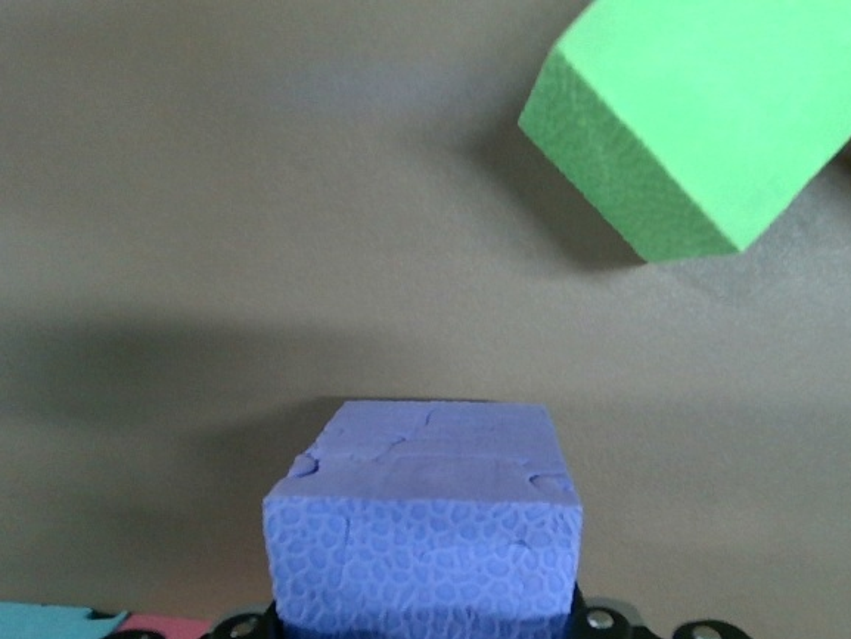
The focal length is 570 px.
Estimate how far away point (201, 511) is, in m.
0.19
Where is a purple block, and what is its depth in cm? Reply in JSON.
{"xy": [424, 524], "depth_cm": 10.2}
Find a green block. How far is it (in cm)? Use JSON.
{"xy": [689, 114], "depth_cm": 12.0}
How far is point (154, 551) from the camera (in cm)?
19.1
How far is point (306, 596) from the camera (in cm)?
10.6
